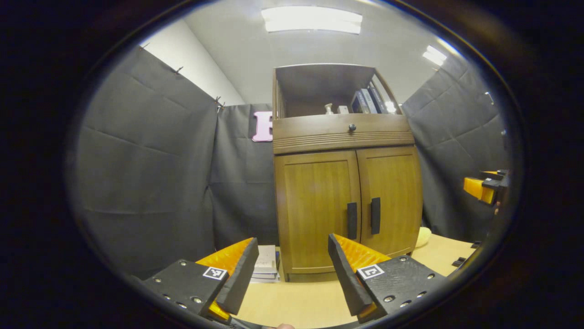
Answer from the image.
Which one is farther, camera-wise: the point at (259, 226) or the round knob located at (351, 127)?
The point at (259, 226)
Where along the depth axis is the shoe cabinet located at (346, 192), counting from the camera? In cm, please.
46.0 cm
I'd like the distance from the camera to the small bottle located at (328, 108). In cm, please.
79.3 cm
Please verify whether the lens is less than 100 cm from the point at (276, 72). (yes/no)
Yes
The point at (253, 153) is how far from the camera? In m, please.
1.158 m
